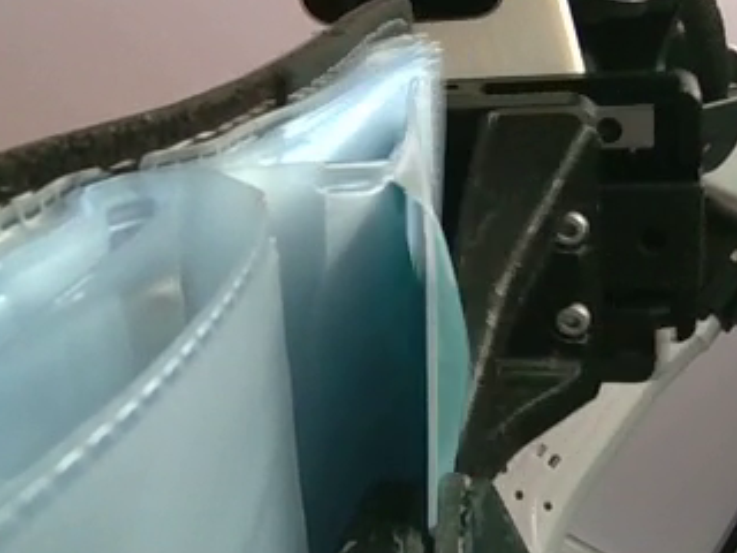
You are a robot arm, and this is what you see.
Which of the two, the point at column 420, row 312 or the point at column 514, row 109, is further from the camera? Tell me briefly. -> The point at column 514, row 109 is farther.
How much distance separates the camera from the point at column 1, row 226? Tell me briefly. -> Depth: 0.077 m.
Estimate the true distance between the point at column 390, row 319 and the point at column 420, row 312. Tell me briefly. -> That's roughly 0.004 m.
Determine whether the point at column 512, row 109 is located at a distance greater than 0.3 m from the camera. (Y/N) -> N
